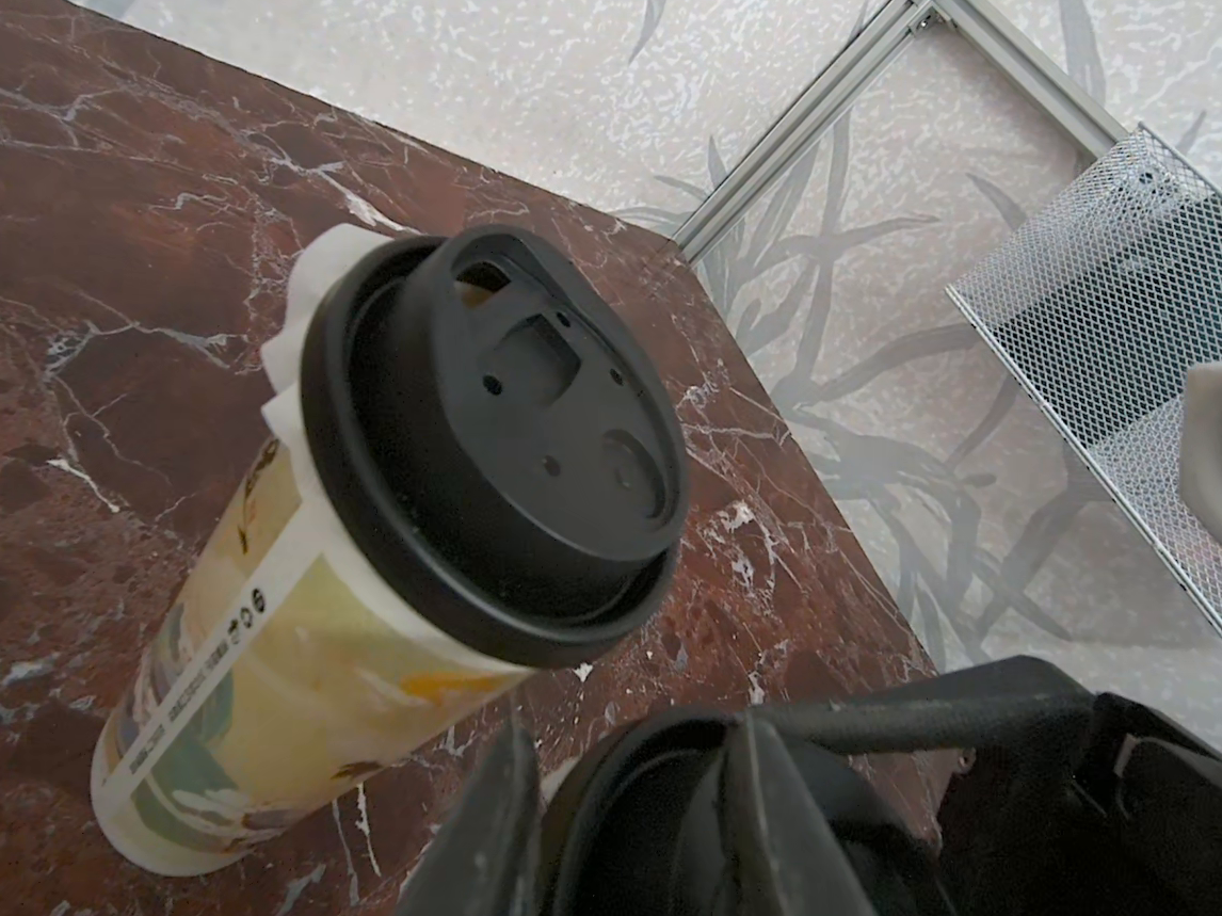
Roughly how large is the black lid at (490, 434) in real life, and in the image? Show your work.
True size: about 8.3 cm
Endpoints: (366, 257), (629, 631)
Apparent size = sqrt((629 - 366)^2 + (631 - 257)^2) = 457 px
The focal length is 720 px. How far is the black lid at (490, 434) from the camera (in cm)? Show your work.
Depth = focal length * true size / apparent size = 720 * 8.3 / 457 = 13.1 cm
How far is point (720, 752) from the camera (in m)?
0.115
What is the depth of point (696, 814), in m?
0.101
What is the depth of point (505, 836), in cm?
7.3
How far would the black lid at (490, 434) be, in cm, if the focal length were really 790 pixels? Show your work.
Depth = focal length * true size / apparent size = 790 * 8.3 / 457 = 14.3 cm
